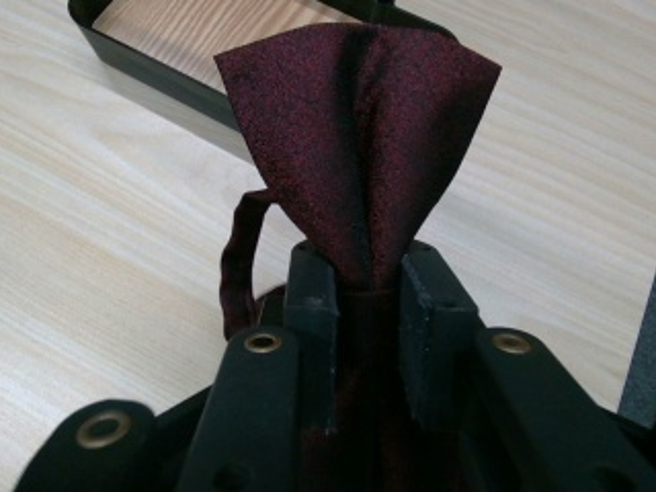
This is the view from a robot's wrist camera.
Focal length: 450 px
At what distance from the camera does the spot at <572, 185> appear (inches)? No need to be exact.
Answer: Estimated at 10 inches.
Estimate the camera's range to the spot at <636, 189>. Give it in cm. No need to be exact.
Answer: It's roughly 25 centimeters from the lens.
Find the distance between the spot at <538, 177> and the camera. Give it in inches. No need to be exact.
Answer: About 10 inches.
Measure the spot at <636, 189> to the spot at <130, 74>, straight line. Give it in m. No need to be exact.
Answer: Close to 0.30 meters.
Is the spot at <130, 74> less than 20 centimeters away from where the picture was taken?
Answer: no
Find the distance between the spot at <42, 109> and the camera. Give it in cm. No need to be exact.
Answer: That's 25 centimeters.
